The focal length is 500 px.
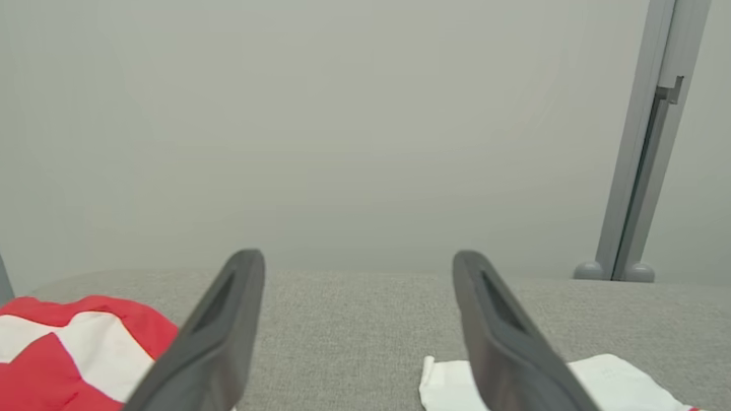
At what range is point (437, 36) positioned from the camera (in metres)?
0.624

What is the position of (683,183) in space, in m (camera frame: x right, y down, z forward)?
(0.425, -0.030, 0.656)

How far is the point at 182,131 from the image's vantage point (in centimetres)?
70.8

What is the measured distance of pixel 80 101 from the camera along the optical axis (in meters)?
0.708

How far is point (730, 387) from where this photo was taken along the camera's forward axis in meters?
0.280

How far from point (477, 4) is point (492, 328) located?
59.4 cm

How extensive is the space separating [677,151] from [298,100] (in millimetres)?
499

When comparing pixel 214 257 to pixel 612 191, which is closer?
pixel 612 191

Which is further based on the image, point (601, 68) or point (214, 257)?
point (214, 257)

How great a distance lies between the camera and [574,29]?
23.74 inches

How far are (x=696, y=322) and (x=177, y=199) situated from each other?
66.1 centimetres

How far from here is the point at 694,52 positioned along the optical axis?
597 mm

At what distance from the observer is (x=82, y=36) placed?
2.208 feet

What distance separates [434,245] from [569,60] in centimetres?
30.0

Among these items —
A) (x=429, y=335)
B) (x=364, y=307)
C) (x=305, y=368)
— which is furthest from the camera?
(x=364, y=307)

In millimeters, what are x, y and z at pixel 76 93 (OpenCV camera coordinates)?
(-402, -155, 705)

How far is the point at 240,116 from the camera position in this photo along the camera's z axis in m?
0.690

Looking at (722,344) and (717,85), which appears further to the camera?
(717,85)

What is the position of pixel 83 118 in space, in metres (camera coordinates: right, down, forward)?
(-0.400, -0.124, 0.717)

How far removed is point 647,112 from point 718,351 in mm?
403

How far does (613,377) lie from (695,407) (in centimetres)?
4.4

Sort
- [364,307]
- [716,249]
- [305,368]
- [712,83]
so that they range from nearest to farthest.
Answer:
[305,368] < [364,307] < [712,83] < [716,249]

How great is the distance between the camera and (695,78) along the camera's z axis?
60.7 cm
